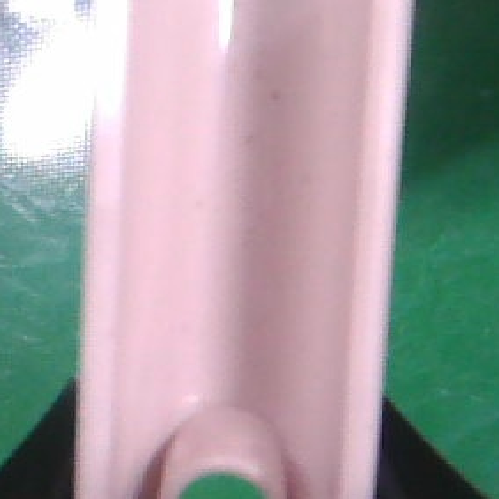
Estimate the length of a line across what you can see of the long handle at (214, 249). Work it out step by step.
Physical size ≈ 3.3 cm
Endpoints: (90, 245), (390, 255)
Size in pixels = √((390 − 90)² + (255 − 245)²) = 300 px
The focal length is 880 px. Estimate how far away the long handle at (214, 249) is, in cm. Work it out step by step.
Depth = focal length × physical size / size in pixels = 880 × 3.3 / 300 = 9.7 cm
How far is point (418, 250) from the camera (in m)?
0.188
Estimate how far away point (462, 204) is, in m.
0.183
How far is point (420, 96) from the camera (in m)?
0.173
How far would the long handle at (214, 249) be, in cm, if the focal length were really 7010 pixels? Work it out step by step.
Depth = focal length × physical size / size in pixels = 7010 × 3.3 / 300 = 77.1 cm
